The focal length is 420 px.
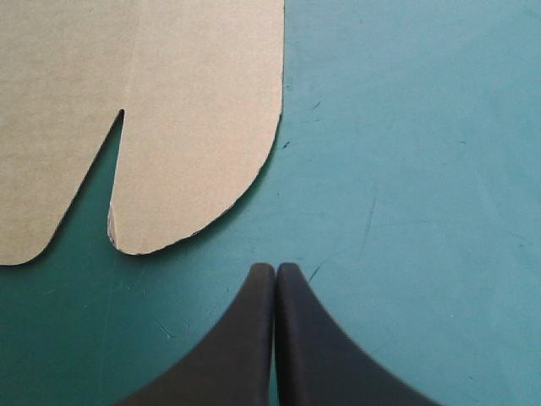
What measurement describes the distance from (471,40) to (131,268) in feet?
0.814

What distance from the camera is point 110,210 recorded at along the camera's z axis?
0.242m

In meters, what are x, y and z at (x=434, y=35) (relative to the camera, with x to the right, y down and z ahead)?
(0.106, -0.095, 0.271)

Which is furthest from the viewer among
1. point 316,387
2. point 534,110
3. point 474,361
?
point 534,110

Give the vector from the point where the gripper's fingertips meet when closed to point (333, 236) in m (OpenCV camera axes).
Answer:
(0.033, -0.003, 0.105)

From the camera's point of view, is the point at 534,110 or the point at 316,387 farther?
the point at 534,110

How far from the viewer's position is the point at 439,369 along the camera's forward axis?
0.200m

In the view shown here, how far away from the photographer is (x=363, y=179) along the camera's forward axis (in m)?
0.238

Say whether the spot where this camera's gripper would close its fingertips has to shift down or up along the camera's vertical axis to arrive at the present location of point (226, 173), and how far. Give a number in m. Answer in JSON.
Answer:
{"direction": "up", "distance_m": 0.038}

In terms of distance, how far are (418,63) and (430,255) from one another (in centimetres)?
12.2

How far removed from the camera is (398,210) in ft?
0.754

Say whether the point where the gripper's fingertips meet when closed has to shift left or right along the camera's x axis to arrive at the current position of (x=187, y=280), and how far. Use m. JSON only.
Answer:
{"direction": "left", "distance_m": 0.045}

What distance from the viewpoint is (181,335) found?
0.704 ft

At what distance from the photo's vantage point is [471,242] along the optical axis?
0.221 m

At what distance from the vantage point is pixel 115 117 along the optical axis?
26.6 centimetres

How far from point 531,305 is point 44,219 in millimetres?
264

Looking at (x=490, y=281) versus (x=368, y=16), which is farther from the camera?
(x=368, y=16)

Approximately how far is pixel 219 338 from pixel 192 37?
24.6 cm

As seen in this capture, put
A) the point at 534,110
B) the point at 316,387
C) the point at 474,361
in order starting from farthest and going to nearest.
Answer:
the point at 534,110
the point at 474,361
the point at 316,387

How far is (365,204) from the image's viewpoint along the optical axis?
0.233m

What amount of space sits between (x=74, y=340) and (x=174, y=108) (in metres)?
0.143

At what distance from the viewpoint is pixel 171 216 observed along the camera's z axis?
0.779 ft

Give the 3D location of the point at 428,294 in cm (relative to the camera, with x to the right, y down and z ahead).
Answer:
(8.0, 5.6, 21.3)

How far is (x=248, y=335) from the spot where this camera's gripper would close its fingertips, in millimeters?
42

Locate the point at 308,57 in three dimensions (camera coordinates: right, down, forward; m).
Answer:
(0.025, -0.081, 0.272)

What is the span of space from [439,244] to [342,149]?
0.074 meters

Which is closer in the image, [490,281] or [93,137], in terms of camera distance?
[490,281]
